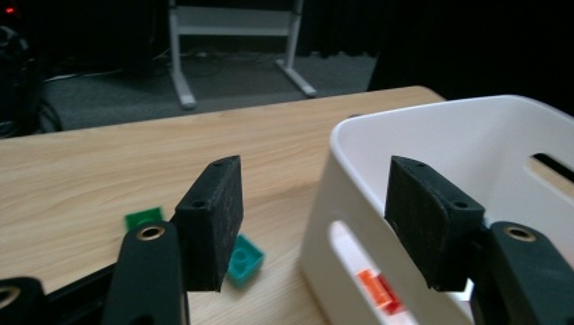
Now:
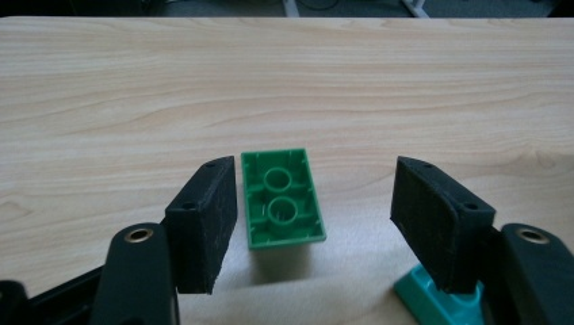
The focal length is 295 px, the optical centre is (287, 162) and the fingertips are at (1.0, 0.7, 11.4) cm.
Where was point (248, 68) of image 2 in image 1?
[127, 161]
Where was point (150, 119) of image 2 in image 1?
[60, 207]
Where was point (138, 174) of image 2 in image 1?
[57, 241]
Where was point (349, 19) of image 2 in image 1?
[199, 115]
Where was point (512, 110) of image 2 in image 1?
[293, 160]
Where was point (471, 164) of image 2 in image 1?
[266, 196]
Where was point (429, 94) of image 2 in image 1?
[246, 158]
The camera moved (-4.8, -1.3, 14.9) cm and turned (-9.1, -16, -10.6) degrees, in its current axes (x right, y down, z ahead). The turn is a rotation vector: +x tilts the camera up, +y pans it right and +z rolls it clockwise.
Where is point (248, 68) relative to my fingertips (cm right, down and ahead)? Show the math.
Same point in image 1: (127, 161)
Lens distortion: small
Without the rotation = (127, 161) rotated by (9.1, 16, 10.6) degrees = (226, 96)
Shift in y = 96 - 68 = 28 px
Pixels from centre = 96 - 162 = -66 px
Depth = (focal length · move down - pixels from centre · move ahead) / shift = (295 · (-1.3) - (-66) · 14.9) / 28 = (-383.5 - (-983.4)) / 28 = 599.9 / 28 = 21.4 cm
Right of the camera = (x - centre x) · depth / focal length = (248 - 287) · 21.4 / 295 = -2.8 cm
Down from the camera = (y - centre y) · depth / focal length = (68 - 162) · 21.4 / 295 = -6.8 cm
Offset = (right, down, depth) - fingertips = (-2.8, -6.8, 21.4) - (1.0, 0.7, 11.4) = (-3.8, -7.5, 10.0) cm
Would closing now pinch that exact spot? no
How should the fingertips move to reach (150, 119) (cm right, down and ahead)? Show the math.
Same point in image 1: (60, 207)
Lens distortion: small, but the parallax is too slight for a reliable depth
Depth ≈ 18.0 cm
Right of the camera = (x - centre x) · depth / focal length = (150 - 287) · 18.0 / 295 = -8.4 cm
Down from the camera = (y - centre y) · depth / focal length = (119 - 162) · 18.0 / 295 = -2.6 cm
Offset = (right, down, depth) - fingertips = (-8.4, -2.6, 18.0) - (1.0, 0.7, 11.4) = (-9.4, -3.3, 6.6) cm
Would closing now pinch that exact spot? no
